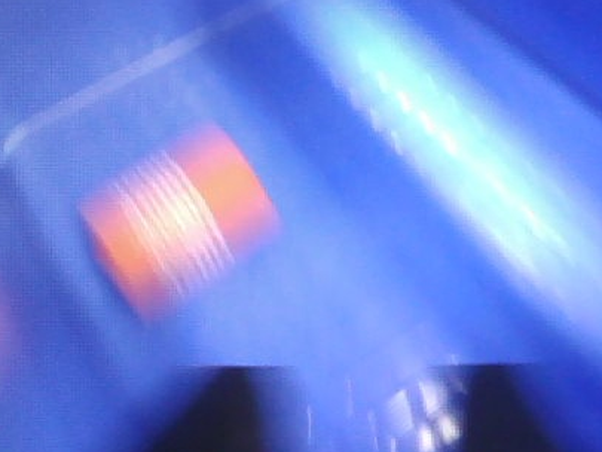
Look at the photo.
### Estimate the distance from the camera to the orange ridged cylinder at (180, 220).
around 343 mm

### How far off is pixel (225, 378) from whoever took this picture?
around 114 mm

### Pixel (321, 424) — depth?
around 321 mm

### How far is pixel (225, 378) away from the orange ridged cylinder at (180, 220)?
around 235 mm

